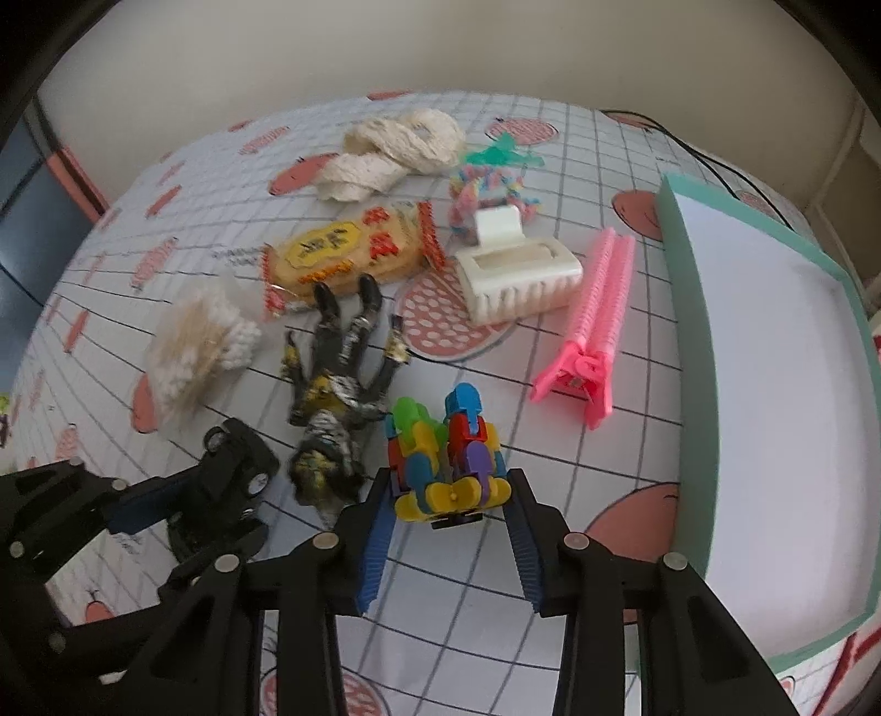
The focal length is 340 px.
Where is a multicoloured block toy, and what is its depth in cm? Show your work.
Position in the image: (447, 468)
Edge pixels: (391, 471), (499, 444)
Apparent size = sqrt((499 - 391)^2 + (471 - 444)^2) = 111 px
Physical size ≈ 3.7 cm
Distance = focal length * physical size / apparent size = 340 * 3.7 / 111 = 11.3 cm
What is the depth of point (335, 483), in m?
0.107
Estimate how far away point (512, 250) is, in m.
0.145
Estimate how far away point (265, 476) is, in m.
0.116
